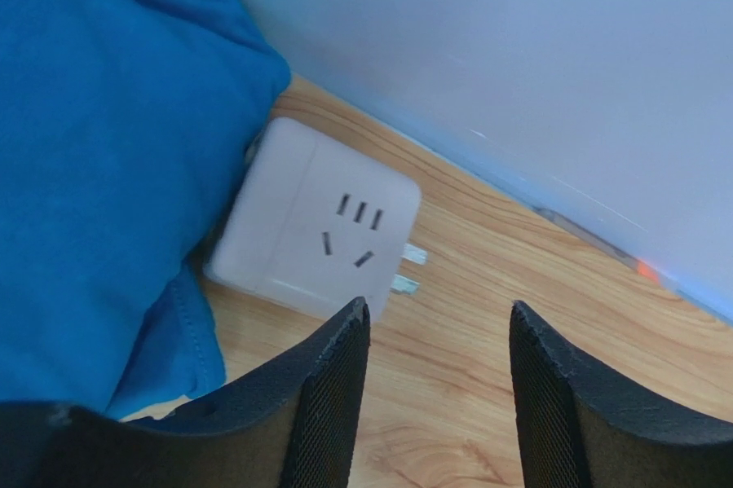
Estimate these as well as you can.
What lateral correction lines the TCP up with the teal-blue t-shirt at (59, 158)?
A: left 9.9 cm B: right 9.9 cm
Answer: A
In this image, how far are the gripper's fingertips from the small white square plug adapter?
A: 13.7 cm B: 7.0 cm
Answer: B
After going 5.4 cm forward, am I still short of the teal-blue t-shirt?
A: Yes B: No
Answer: B
